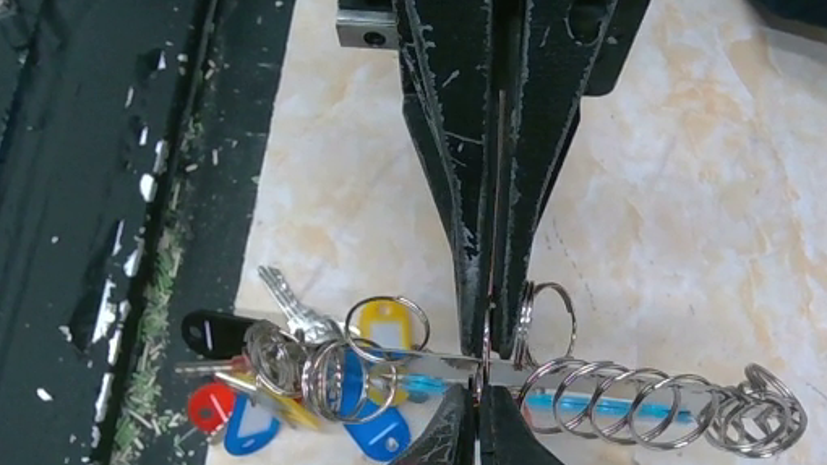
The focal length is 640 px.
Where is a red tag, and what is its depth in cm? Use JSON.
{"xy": [213, 404], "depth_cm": 26.2}
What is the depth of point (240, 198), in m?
0.298
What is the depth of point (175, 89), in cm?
28.5
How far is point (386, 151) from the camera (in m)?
0.300
